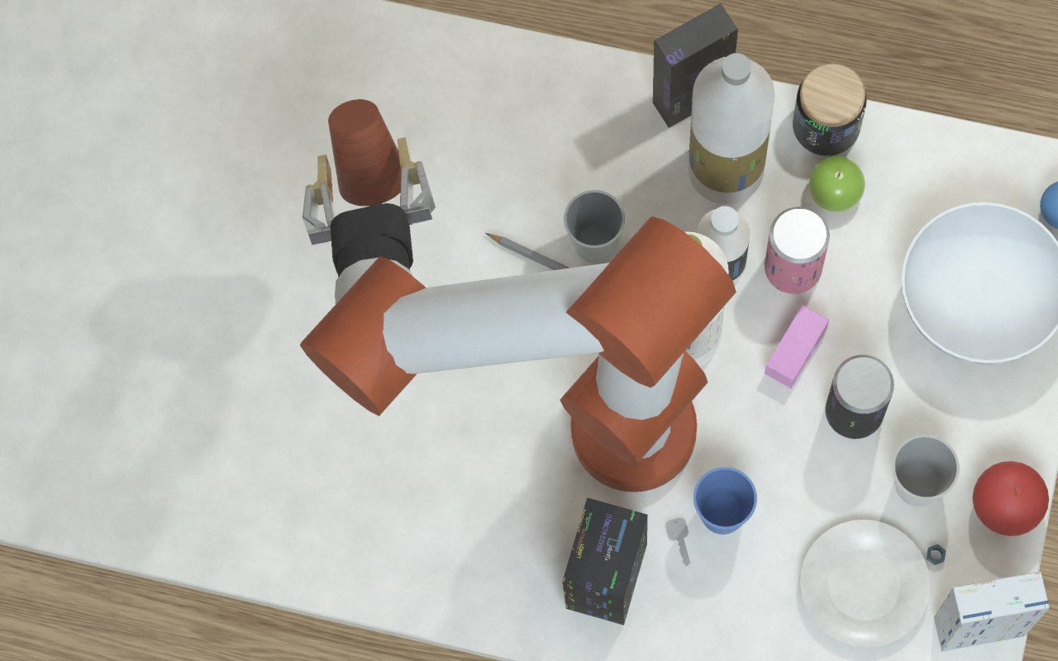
Prompt: Tell me the distance between the camera and point (301, 324). Report lengths in feet. Digits only.
Response: 9.7

Prompt: Tell me the distance between the camera and the cup @ (364, 154). Report lengths in feet. Digits only.
Response: 8.9

Prompt: Tell me the distance between the camera and the nut @ (940, 550). Report lengths in feet. Digits only.
Response: 9.3

Prompt: Tell me the distance between the camera and point (73, 191). Report lengths in feet. Digits only.
Response: 9.9

